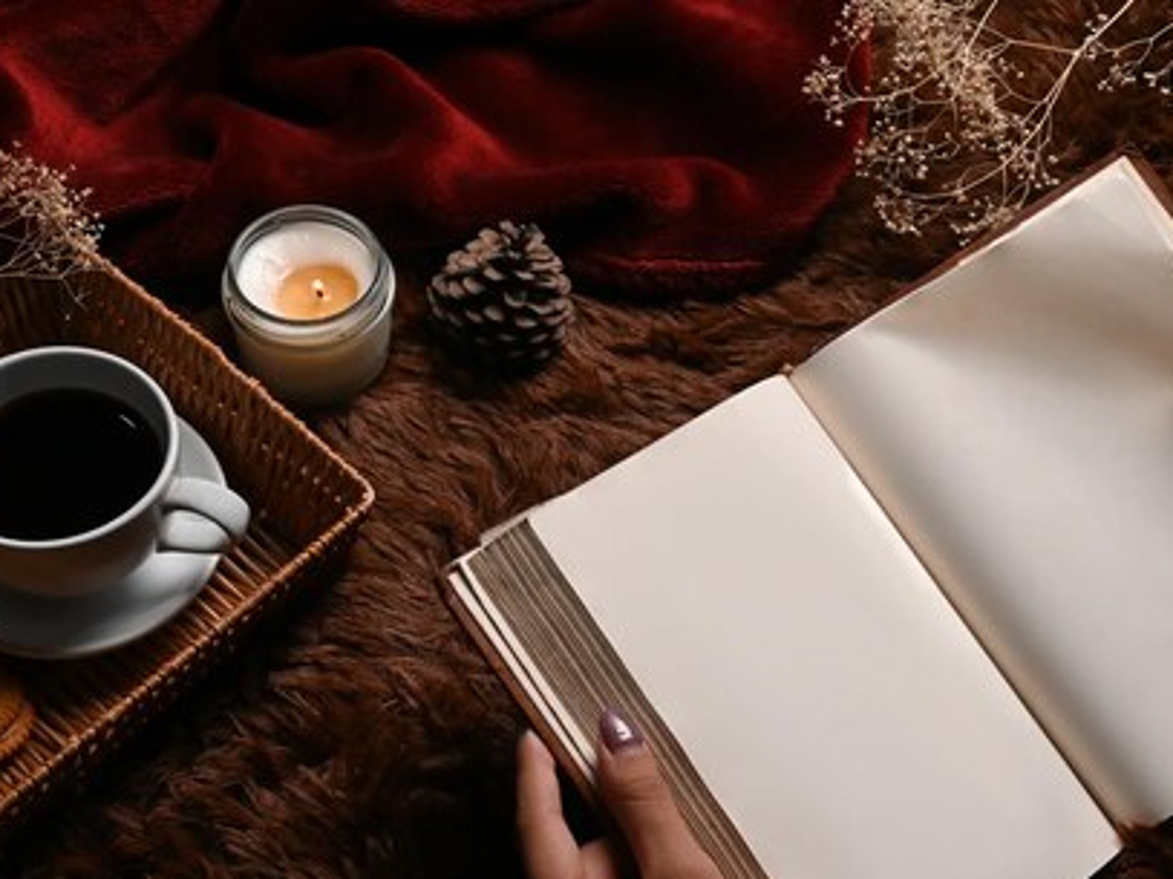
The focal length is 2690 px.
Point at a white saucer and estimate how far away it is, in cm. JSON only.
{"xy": [59, 612], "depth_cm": 98.0}
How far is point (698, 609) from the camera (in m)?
0.991
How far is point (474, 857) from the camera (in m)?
1.013
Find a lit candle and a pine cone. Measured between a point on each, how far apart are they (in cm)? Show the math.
Lit candle: pixel (309, 304), depth ~ 104.2 cm
Pine cone: pixel (505, 298), depth ~ 104.9 cm
Difference in the image plane ~ 7.6 cm
Depth difference = 104.9 - 104.2 = 0.7 cm
Distance = sqrt(difference in the image plane**2 + depth difference**2) = sqrt(7.6**2 + 0.7**2) = 7.6 cm
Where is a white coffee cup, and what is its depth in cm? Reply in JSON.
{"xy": [64, 474], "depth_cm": 97.1}
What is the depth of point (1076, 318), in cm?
101.9
